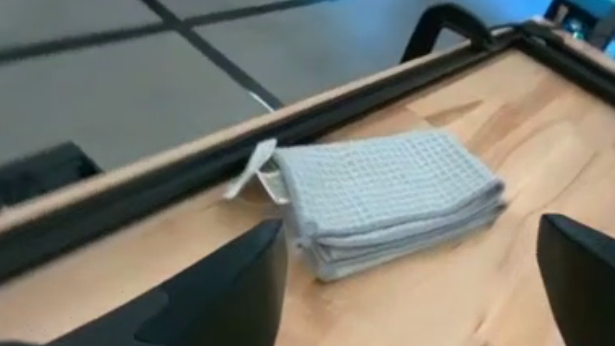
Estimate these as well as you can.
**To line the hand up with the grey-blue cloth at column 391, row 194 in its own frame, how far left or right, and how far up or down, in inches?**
0.4 in to the right, then 4.2 in down.

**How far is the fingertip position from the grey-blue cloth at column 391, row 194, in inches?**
10.8 in.

